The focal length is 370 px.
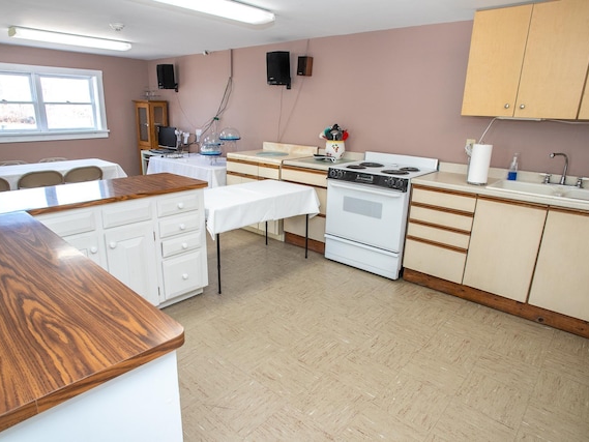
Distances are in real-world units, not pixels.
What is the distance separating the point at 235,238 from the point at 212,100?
2429mm

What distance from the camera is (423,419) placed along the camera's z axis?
72.7 inches

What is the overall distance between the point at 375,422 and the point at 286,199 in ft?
6.64

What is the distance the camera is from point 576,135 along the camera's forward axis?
112 inches

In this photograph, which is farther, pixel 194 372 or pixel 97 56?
pixel 97 56

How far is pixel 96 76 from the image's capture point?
19.5 ft

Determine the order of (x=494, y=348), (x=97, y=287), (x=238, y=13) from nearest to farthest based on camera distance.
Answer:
1. (x=97, y=287)
2. (x=494, y=348)
3. (x=238, y=13)

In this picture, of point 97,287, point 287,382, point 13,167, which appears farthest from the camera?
point 13,167

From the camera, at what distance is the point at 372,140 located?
3970mm

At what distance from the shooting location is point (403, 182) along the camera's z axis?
3.11 m

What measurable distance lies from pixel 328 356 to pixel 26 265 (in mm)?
1692

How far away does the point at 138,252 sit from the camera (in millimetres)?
2495

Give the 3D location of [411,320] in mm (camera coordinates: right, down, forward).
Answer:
(858, 729, 2733)

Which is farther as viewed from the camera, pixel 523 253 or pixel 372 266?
pixel 372 266

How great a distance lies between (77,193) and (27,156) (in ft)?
13.6

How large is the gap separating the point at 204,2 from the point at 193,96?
328 cm

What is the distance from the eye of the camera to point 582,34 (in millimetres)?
2422

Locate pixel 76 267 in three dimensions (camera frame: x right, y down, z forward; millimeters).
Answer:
(-726, 155, 1219)

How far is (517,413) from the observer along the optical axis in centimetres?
191

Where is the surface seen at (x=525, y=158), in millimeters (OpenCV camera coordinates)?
(1897, -511, 3075)

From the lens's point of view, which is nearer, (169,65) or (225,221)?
(225,221)

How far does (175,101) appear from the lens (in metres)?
6.28

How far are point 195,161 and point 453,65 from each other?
132 inches
